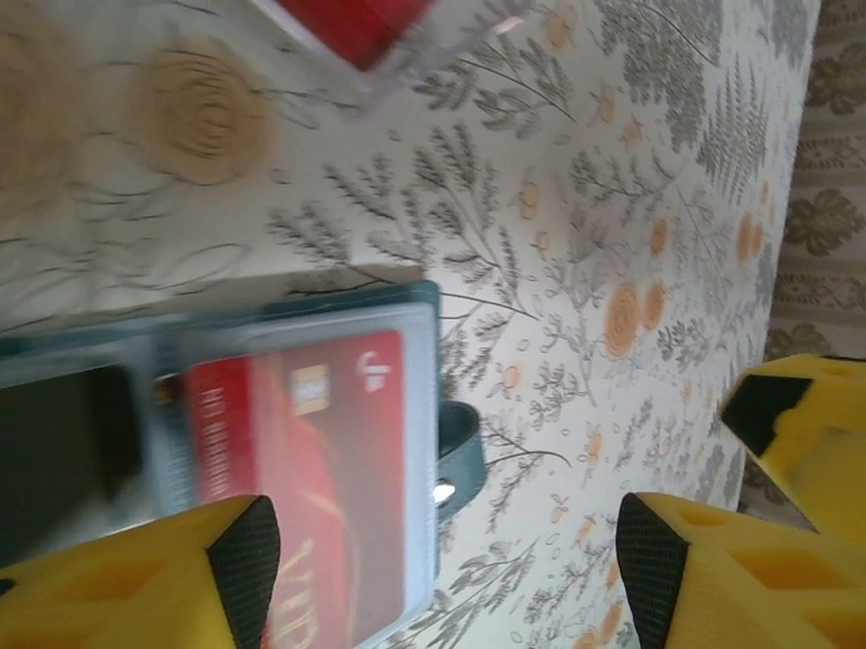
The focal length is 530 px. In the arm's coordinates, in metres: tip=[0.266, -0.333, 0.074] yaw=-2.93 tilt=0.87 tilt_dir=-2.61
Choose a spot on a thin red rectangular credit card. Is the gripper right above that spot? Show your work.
Thin red rectangular credit card: at (299, 425)
Spot straight below the gripper: (310, 451)
Error right in the image ≈ -0.003 m
Error up in the image ≈ 0.007 m
Image right, in the arm's axes = (cos(yaw), sin(yaw)) = (cos(-2.93), sin(-2.93)) = (-0.978, -0.210)
Image up, in the arm's axes = (-sin(yaw), cos(yaw)) = (0.210, -0.978)
Move = error right × image right + error up × image up = -0.003 × (-0.978, -0.210) + 0.007 × (0.210, -0.978) = (0.004, -0.006) m
Target = tip + move = (0.266, -0.333) + (0.004, -0.006) = (0.270, -0.339) m
Distance to move = √(0.004² + (-0.006)²) = 0.007 m
Lined up (within 0.02 m)? 0.007 < 0.02, so yes
